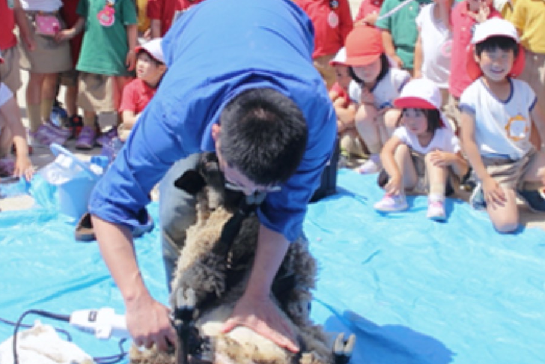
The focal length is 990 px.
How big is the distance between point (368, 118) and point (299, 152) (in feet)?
10.8

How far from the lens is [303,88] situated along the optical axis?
9.65 feet

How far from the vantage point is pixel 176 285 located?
3427mm

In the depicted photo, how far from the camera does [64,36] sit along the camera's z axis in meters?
6.46

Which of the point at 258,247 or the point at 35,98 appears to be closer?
the point at 258,247

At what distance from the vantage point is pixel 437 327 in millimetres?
4258

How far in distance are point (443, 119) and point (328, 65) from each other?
121cm

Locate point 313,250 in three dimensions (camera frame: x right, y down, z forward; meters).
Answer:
(0.20, 0.34, 5.02)

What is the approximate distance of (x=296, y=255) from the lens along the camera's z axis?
3.59 m

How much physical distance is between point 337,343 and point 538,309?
4.88 ft

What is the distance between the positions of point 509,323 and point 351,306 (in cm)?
68

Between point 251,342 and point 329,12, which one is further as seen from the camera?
point 329,12

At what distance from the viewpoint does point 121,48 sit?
6.40 m

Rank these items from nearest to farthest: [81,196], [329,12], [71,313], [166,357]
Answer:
[166,357] < [71,313] < [81,196] < [329,12]

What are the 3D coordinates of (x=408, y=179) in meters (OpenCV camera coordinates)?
(0.78, -0.01, 5.72)

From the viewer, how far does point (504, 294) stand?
4.55 m

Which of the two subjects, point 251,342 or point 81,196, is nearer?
point 251,342

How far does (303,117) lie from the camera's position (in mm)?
2818

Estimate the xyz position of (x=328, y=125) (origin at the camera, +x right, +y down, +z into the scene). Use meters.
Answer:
(0.18, -0.18, 3.11)

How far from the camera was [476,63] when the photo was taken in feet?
18.2

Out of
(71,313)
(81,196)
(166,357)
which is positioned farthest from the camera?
(81,196)

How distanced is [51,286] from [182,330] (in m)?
1.60

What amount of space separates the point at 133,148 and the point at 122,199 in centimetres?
16
